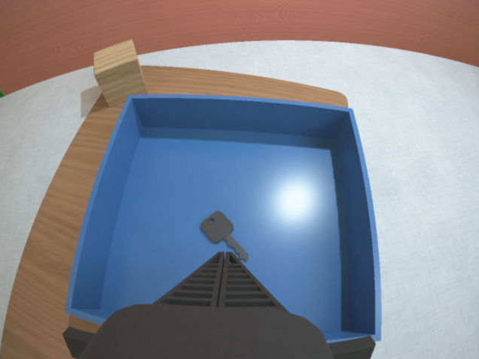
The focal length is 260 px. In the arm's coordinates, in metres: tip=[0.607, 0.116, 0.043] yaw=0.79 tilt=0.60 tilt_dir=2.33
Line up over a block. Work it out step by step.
Block: pixel (119, 72)
Going straight down, the gripper lands at: (226, 264)
Error right in the image: about -0.122 m
Error up in the image: about 0.189 m
Image right, in the arm's axes = (cos(yaw), sin(yaw)) = (cos(0.79), sin(0.79)) = (0.704, 0.710)
Image up, in the arm's axes = (-sin(yaw), cos(yaw)) = (-0.710, 0.704)
Move = error right * image right + error up * image up = -0.122 * (0.704, 0.710) + 0.189 * (-0.710, 0.704) = (-0.220, 0.046) m
New position = tip + move = (0.607, 0.116) + (-0.220, 0.046) = (0.387, 0.162) m
Length of the move = sqrt((-0.220)^2 + 0.046^2) = 0.225 m
Already lined up (within 0.02 m)? 0.225 >= 0.02, so no
